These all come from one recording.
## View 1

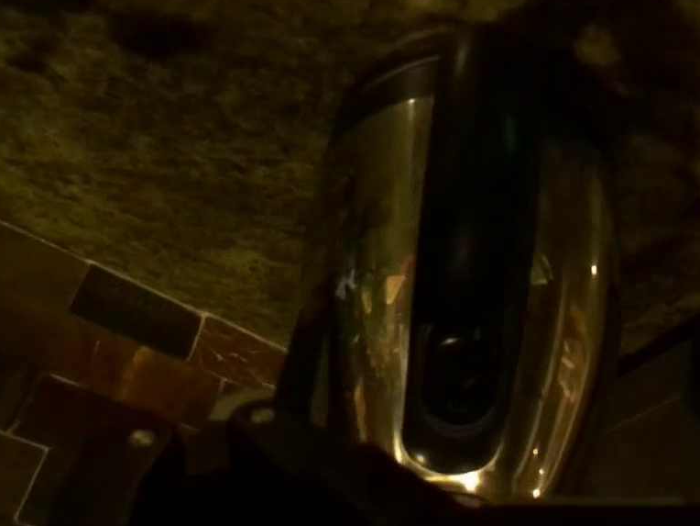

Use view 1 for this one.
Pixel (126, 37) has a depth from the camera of 0.365 m.
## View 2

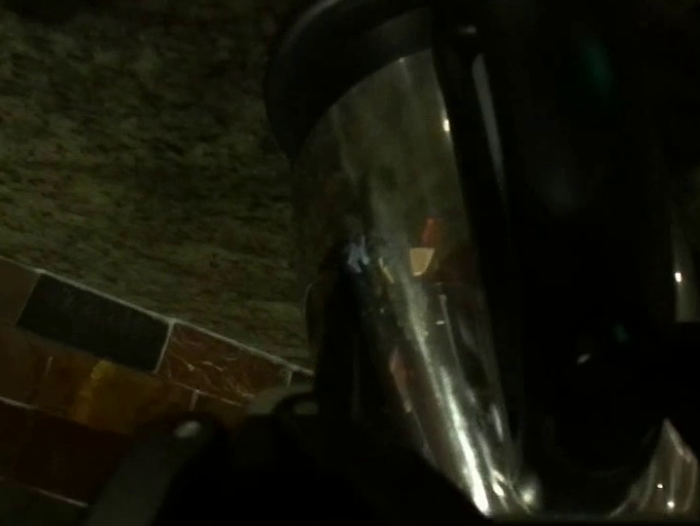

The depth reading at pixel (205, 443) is 0.109 m.
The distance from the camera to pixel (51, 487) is 0.438 m.
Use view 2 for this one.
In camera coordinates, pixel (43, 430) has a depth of 0.453 m.
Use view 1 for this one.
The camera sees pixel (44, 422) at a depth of 0.454 m.
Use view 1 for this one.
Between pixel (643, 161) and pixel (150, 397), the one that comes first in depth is pixel (643, 161).
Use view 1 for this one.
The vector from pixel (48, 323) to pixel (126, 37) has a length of 0.223 m.
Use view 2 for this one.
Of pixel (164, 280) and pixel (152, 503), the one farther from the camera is pixel (164, 280).
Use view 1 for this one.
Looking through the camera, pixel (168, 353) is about 0.525 m away.
